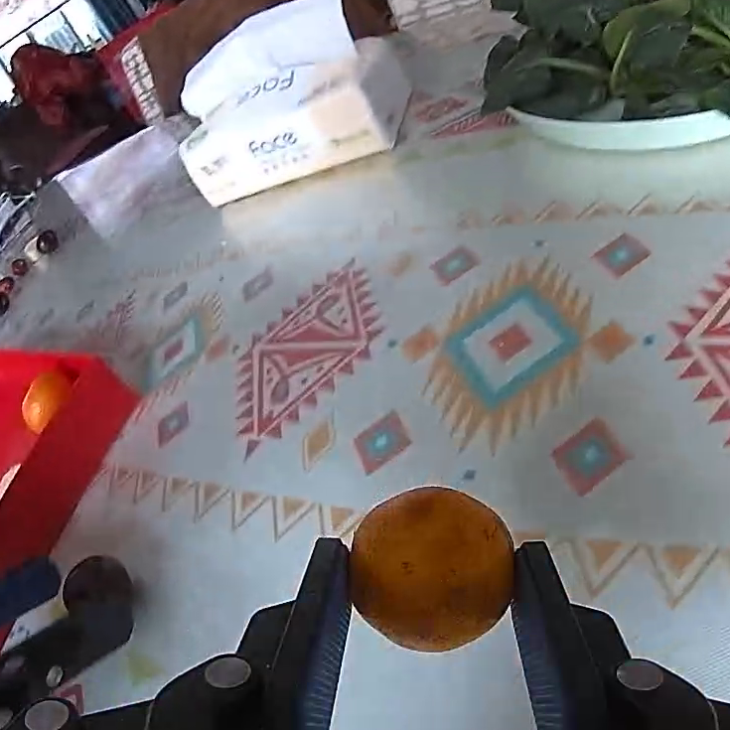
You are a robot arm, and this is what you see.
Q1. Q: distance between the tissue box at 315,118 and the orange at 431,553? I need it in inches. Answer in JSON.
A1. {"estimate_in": 12.0}

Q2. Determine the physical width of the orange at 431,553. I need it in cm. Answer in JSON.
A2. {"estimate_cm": 3.1}

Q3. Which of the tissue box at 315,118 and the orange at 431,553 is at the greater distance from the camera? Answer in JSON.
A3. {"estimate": "tissue box"}

